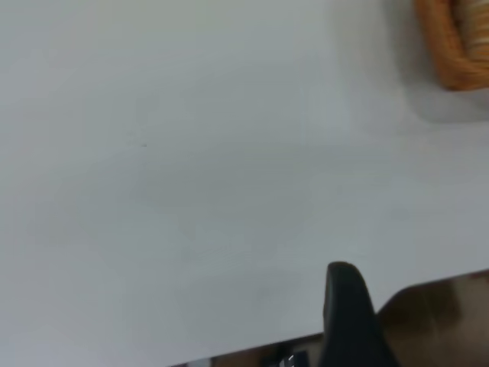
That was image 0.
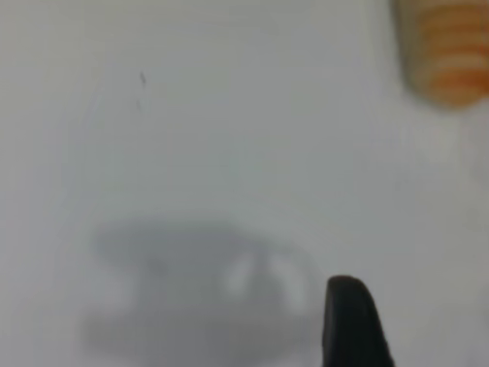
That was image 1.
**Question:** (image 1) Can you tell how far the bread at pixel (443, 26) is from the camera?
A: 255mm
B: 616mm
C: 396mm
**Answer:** C

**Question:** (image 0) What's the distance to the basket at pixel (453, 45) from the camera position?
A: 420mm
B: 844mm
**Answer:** A

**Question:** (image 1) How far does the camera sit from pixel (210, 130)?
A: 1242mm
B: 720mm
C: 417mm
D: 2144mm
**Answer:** C

